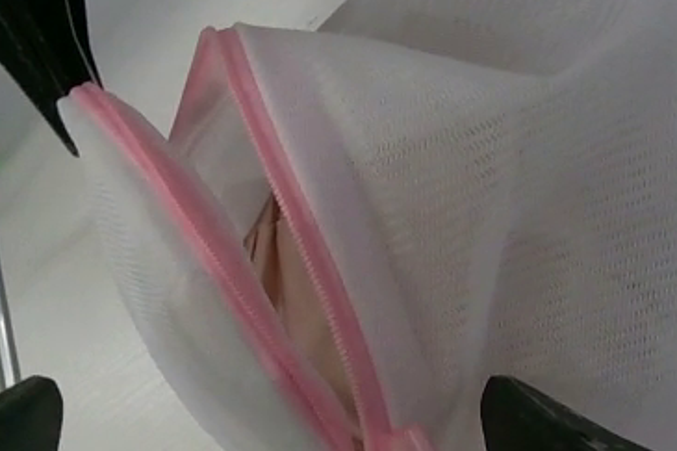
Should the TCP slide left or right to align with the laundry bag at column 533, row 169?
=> Right, that's it.
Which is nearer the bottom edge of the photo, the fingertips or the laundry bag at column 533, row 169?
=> The fingertips are nearer the bottom of the photo than the laundry bag at column 533, row 169.
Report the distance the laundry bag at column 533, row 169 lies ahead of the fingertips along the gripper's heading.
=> About 3.0 cm along the axis.
